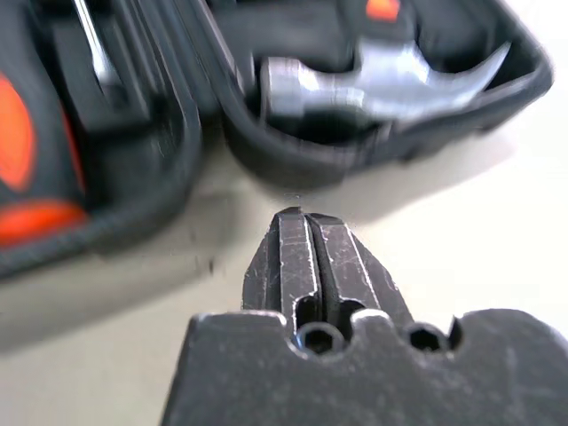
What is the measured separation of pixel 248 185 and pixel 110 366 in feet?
0.252

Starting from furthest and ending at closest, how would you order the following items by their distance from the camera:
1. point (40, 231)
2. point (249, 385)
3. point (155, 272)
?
point (155, 272)
point (40, 231)
point (249, 385)

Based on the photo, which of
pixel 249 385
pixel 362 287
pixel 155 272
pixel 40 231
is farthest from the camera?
pixel 155 272

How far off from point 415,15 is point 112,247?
0.527 feet

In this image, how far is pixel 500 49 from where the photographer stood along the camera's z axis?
15.3 centimetres

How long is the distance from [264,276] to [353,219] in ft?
0.248

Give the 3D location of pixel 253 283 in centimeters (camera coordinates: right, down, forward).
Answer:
(-0.5, 1.5, 6.9)

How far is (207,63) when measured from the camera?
11.5 centimetres

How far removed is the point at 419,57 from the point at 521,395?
5.78 inches

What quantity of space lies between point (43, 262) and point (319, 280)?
0.073 metres

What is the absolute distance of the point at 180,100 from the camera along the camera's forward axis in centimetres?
11.0

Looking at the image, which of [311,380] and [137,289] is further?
[137,289]

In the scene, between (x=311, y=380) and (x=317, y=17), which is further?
(x=317, y=17)

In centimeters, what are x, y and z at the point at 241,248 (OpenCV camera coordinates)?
(-1.3, 1.4, 12.6)

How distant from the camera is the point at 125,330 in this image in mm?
111

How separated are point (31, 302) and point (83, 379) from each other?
0.030 metres

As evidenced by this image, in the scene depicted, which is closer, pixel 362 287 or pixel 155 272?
pixel 362 287

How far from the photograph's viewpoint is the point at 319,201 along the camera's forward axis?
0.447ft

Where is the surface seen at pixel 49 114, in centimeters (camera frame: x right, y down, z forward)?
(-7.1, -2.9, 11.0)

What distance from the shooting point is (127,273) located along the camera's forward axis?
118mm

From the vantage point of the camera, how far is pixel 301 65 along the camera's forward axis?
130 millimetres

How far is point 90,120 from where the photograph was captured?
11.2 centimetres

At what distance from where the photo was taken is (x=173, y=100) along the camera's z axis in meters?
0.111
